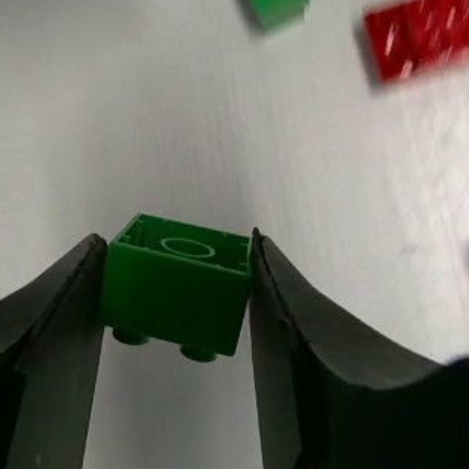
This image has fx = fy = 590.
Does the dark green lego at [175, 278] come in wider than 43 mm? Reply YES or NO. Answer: NO
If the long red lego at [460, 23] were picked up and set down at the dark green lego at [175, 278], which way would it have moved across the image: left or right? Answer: left
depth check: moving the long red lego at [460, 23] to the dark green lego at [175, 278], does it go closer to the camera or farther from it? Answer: closer
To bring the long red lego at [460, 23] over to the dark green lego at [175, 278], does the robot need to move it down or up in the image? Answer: down
